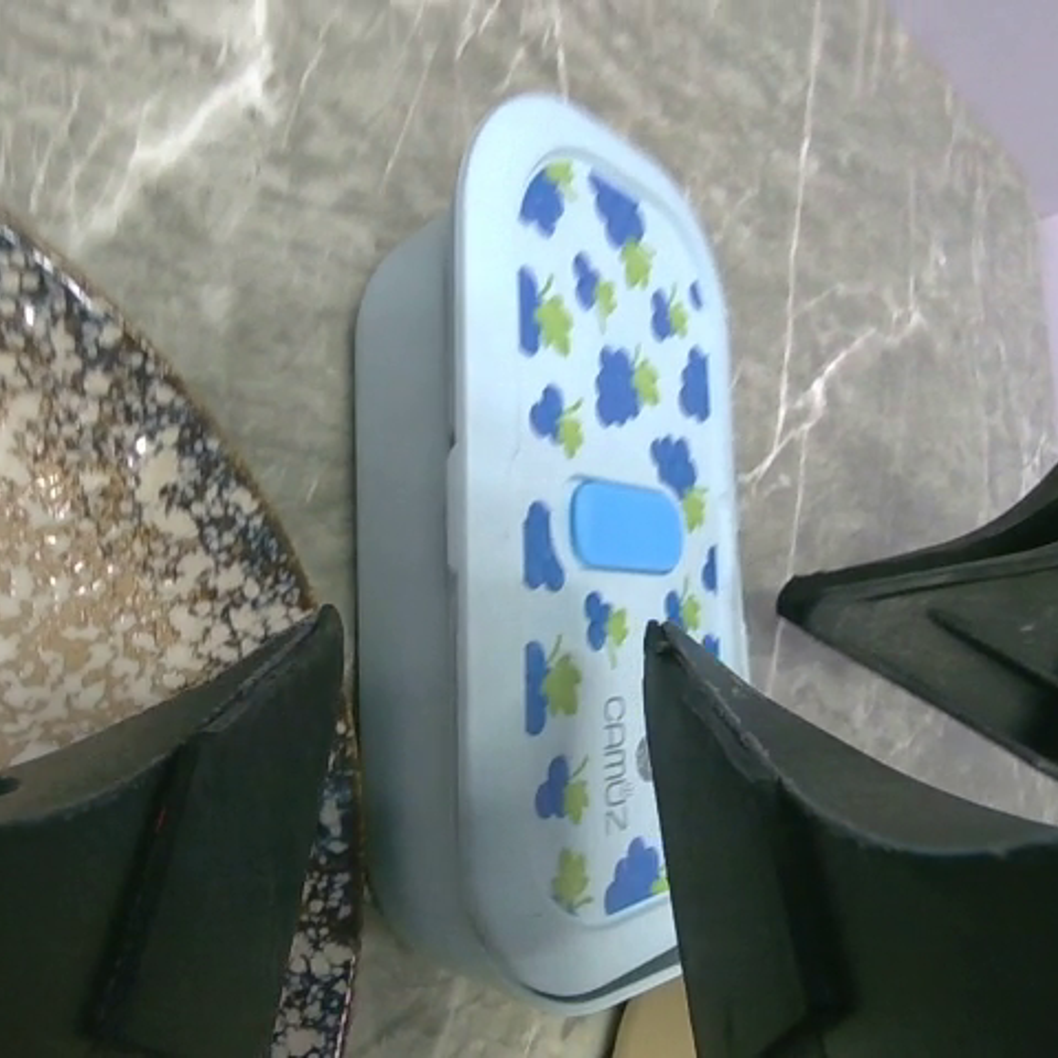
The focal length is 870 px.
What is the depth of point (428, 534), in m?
0.181
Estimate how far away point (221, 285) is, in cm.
19.2
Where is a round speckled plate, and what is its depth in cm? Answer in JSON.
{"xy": [3, 554], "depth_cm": 14.7}
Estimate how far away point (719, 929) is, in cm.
9.2
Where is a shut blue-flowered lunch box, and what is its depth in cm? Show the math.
Position in the image: (596, 508)
Edge pixels: (544, 97), (558, 1007)
Apparent span = sqrt((558 - 544)^2 + (1007 - 97)^2) = 910 px
Real span ≈ 18.5 cm
Depth = focal length * real span / apparent span = 870 * 18.5 / 910 = 17.7 cm
